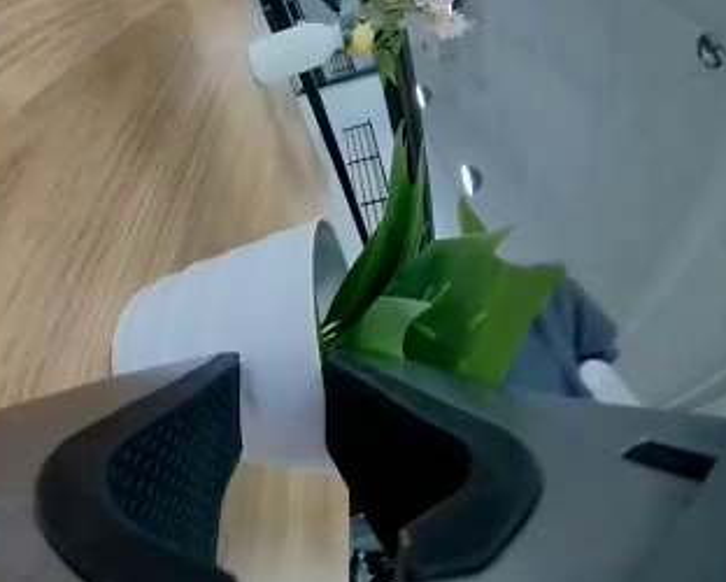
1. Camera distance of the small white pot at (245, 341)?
about 0.110m
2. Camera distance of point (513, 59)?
about 3.799m
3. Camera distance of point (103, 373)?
about 0.126m
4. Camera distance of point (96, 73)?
about 0.118m
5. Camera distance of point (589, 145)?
about 3.382m
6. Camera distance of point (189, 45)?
about 0.213m
